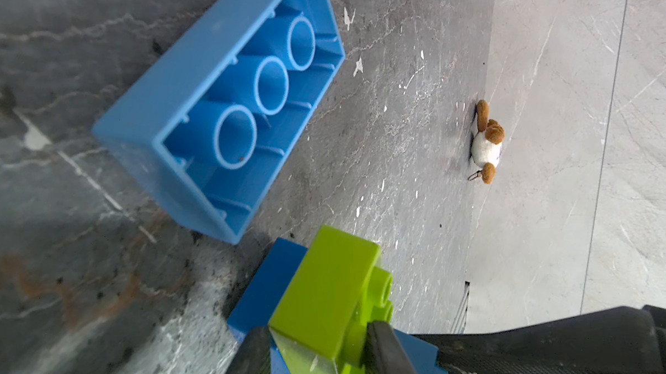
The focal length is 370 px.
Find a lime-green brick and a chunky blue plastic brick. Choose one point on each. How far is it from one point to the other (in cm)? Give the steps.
Lime-green brick: pixel (335, 297), depth ≈ 9.1 cm
Chunky blue plastic brick: pixel (268, 59), depth ≈ 8.1 cm
Difference across the image ≈ 5.5 cm
Depth difference = 9.1 - 8.1 = 1.0 cm
Straight-line distance = √(difference across the image² + depth difference²) = √(5.5² + 1.0²) = 5.6 cm
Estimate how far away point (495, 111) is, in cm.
65.8
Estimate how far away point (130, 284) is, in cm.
8.5
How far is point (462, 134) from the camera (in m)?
0.459
